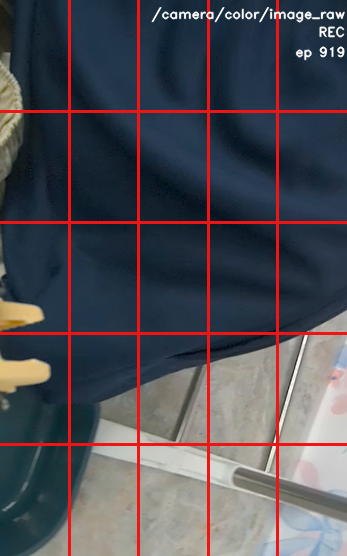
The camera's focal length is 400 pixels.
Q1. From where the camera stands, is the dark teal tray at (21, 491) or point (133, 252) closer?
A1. point (133, 252)

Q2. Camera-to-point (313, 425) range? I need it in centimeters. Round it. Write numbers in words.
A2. sixty-three centimetres

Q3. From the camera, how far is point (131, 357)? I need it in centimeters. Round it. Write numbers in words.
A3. twenty centimetres

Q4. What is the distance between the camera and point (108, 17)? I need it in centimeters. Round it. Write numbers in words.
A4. twenty-two centimetres

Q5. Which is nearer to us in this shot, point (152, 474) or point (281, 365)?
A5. point (152, 474)

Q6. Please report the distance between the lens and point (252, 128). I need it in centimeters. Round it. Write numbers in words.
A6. eighteen centimetres

